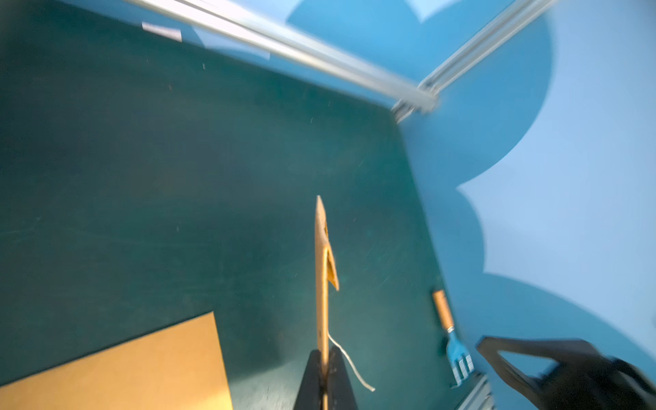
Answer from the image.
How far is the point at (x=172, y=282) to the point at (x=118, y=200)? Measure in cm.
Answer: 10.4 centimetres
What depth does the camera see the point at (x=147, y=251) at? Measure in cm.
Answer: 26.2 centimetres
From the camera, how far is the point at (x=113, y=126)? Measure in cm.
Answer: 27.0 centimetres
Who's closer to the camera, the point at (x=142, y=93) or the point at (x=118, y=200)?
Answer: the point at (x=118, y=200)
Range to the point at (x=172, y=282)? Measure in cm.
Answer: 26.9 centimetres
